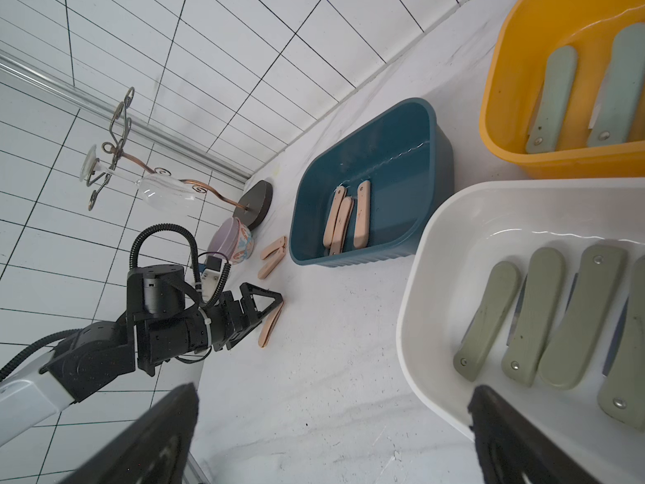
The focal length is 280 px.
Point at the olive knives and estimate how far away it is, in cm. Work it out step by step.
Position in the image: (568, 320)
Endpoints: (554, 387), (610, 246)
Span in pixels = sqrt((610 - 554)^2 + (387 - 246)^2) = 152 px
Actual span: about 9.9 cm
Depth = focal length * actual span / span in pixels = 280 * 9.9 / 152 = 18.2 cm
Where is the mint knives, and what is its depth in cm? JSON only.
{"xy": [626, 84], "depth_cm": 20.7}
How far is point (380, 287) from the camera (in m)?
0.351
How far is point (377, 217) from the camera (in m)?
0.388
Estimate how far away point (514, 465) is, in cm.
7.4
